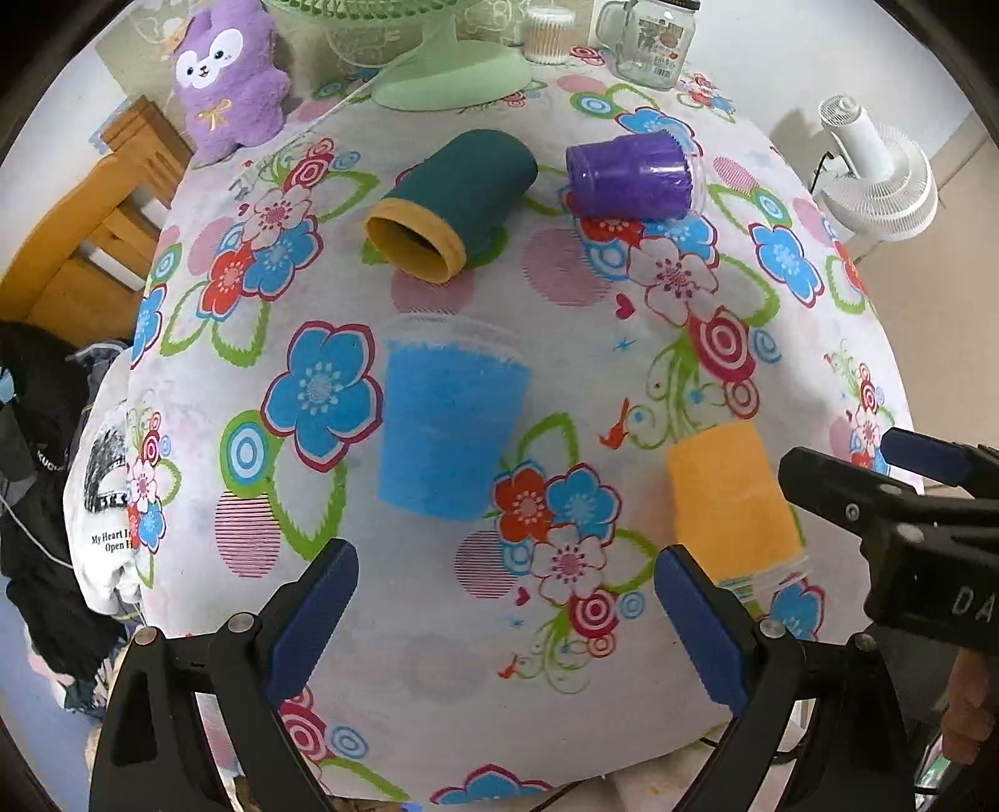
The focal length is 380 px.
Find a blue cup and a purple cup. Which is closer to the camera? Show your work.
Blue cup: at (446, 425), depth ≈ 15.4 cm
Purple cup: at (630, 174), depth ≈ 19.0 cm
Comparison: 15.4 < 19.0
Closer to the camera: blue cup
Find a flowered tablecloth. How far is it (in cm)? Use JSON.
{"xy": [562, 386], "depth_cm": 21.8}
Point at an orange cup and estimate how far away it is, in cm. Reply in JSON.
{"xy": [732, 499], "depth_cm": 15.3}
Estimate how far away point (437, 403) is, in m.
0.15
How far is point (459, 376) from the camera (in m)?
0.15
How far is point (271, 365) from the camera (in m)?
0.22
